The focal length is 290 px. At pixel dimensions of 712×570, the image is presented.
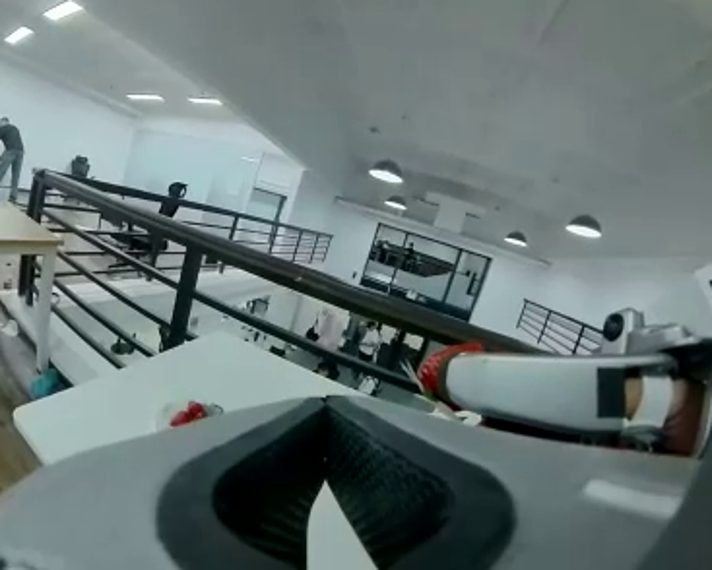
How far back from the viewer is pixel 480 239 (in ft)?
25.96

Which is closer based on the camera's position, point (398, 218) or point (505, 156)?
point (505, 156)

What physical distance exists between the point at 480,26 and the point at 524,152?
273.4 centimetres

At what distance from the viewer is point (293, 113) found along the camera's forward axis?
386.6cm

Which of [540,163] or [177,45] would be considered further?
[540,163]

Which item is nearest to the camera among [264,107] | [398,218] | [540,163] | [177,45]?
[177,45]

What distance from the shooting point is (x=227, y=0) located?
1.79 m

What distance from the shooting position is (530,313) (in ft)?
25.96

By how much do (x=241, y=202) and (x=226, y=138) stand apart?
1.50m

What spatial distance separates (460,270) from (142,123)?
9247 mm

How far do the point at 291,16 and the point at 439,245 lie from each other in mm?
6856

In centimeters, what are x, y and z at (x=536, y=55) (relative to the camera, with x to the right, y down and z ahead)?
(214.7, -255.6, 255.5)

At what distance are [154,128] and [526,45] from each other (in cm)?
701.2

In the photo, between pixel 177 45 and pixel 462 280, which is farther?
pixel 462 280

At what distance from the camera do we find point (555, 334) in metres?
6.55

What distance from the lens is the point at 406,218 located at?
808.5cm

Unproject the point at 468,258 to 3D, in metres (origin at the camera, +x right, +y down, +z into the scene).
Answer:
(3.293, -0.733, 8.392)

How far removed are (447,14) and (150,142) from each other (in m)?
6.21

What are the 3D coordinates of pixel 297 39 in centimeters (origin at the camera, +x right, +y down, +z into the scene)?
(-67.2, -310.6, 294.8)

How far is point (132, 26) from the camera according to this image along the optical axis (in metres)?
1.26

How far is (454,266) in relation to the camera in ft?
27.76

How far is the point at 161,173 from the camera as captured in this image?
522.6 centimetres

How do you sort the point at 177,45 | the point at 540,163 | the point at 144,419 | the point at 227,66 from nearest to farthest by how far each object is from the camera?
the point at 144,419 < the point at 177,45 < the point at 227,66 < the point at 540,163
